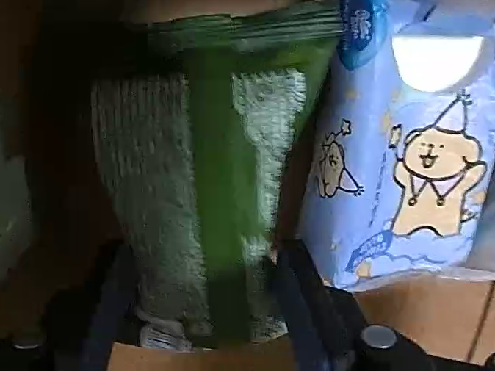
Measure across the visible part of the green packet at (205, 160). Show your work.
Actual size ≈ 5.1 cm
Opposite edges: (93, 139), (281, 175)
Apparent size = sqrt((281 - 93)^2 + (175 - 139)^2) = 191 px
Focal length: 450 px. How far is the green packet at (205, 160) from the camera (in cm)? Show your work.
Distance = focal length * actual size / apparent size = 450 * 5.1 / 191 = 12.0 cm
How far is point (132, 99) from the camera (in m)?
0.115
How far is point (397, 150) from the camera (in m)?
0.128
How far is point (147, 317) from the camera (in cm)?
13.0
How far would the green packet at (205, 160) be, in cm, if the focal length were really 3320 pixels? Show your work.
Distance = focal length * actual size / apparent size = 3320 * 5.1 / 191 = 88.6 cm
